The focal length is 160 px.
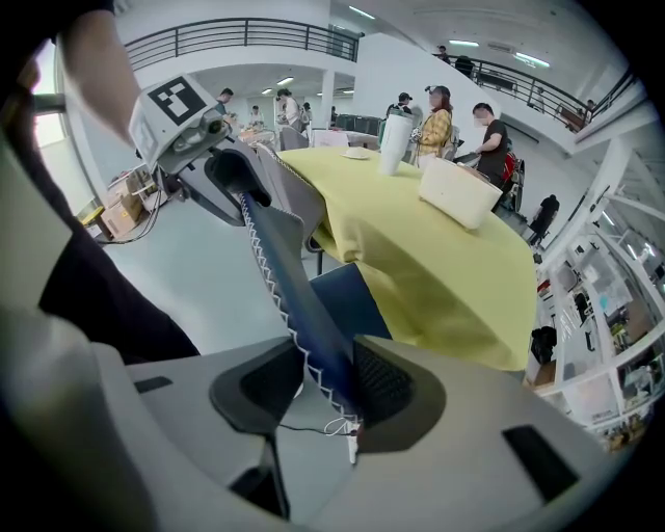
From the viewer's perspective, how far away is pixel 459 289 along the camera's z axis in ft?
0.738

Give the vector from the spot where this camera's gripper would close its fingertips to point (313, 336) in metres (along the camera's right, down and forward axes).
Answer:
(-0.004, -0.006, -0.016)

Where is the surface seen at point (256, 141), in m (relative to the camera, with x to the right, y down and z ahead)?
(-1.317, -2.103, 2.232)

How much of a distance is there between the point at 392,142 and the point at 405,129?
0.069 metres

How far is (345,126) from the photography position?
3638mm

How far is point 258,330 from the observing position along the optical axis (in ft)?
2.892

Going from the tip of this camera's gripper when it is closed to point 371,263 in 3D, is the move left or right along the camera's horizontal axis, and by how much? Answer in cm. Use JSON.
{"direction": "right", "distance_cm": 10.1}

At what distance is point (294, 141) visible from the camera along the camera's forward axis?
1488 millimetres

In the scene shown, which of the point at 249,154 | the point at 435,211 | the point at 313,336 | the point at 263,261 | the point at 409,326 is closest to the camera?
the point at 313,336

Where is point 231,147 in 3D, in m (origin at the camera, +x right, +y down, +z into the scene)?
(-0.134, -0.154, 0.163)

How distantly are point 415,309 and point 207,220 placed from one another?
7.244 feet

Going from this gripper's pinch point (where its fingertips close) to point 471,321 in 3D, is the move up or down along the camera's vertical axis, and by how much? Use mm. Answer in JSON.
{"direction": "down", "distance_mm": 50}

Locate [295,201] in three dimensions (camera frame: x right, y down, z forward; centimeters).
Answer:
(-11.4, -19.5, 49.1)

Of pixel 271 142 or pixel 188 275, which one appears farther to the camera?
pixel 271 142

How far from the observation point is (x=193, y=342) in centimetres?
76.5

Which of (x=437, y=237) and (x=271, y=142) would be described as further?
(x=271, y=142)

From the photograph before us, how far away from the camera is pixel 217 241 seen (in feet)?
4.518

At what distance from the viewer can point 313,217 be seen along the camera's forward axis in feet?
1.753

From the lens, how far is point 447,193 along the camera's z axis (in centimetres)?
33.9

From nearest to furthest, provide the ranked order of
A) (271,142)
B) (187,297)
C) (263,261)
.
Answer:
(263,261) → (187,297) → (271,142)

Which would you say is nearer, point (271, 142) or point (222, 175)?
point (222, 175)

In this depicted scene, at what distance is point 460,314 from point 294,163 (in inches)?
28.19

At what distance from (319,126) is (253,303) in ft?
9.277

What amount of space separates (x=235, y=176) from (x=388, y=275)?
334mm

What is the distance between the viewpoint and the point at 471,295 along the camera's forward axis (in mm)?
217

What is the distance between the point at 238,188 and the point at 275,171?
0.979 feet

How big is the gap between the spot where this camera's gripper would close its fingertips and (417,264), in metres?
0.230
